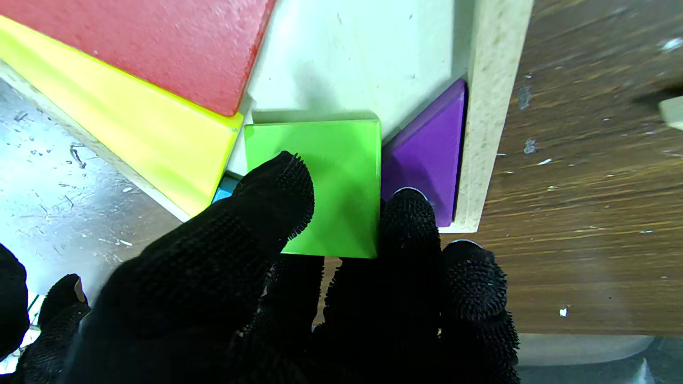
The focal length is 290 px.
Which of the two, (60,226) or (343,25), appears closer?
(343,25)

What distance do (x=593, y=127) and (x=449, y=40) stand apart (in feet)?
0.192

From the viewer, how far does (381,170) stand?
4.20 inches

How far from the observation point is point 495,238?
0.153 metres

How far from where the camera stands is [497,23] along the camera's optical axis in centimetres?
6.3

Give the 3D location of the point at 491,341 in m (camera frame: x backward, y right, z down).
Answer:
(-0.088, 0.048, 0.042)

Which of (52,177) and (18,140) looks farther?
(52,177)

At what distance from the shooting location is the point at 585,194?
11.5cm

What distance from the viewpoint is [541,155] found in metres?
0.103

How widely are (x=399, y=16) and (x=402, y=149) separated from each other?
4.0 cm

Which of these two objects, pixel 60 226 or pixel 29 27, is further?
pixel 60 226

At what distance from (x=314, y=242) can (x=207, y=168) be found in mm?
55

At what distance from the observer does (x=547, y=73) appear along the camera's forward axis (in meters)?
0.079

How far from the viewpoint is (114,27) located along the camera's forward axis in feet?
0.245

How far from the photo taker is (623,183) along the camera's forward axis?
4.19 inches

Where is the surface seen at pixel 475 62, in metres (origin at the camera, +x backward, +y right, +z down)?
(-0.070, 0.034, -0.034)

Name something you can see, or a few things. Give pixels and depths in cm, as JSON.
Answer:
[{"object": "green square", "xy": [325, 176], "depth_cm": 10.8}, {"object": "purple triangle", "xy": [427, 154], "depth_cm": 9.7}]

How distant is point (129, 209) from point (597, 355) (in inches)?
16.58
